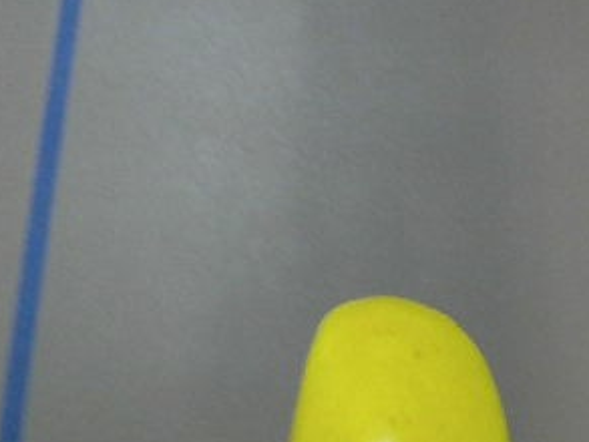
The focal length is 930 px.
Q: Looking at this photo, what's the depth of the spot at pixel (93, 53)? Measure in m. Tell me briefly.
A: Along the camera's viewing axis, the spot at pixel (93, 53) is 0.445 metres out.
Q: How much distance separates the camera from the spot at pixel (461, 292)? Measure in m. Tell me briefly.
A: The spot at pixel (461, 292) has a depth from the camera of 0.412 metres.
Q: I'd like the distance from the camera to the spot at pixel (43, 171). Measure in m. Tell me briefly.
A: The spot at pixel (43, 171) is at a depth of 0.420 metres.
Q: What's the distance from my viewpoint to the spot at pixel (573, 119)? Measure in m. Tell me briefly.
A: The spot at pixel (573, 119) sits 0.450 metres from the camera.
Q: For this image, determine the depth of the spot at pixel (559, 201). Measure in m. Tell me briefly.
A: The distance between the lens and the spot at pixel (559, 201) is 0.433 metres.
